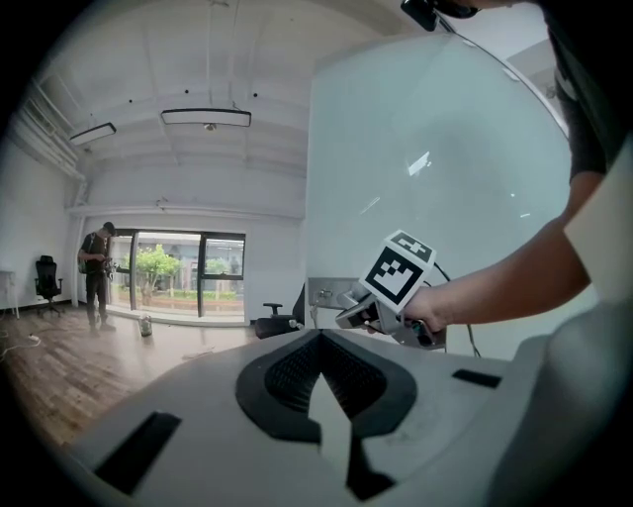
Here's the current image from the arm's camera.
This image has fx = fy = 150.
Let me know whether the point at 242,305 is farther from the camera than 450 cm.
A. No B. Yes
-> A.
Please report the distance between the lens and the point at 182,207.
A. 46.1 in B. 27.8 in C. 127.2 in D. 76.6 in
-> D.
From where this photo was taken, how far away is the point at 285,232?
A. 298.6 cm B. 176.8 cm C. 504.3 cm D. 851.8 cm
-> A.
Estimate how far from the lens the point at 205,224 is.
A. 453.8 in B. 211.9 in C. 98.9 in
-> C.
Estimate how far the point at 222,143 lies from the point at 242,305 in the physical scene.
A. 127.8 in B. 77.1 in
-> A.
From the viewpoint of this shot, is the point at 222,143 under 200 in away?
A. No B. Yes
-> B.
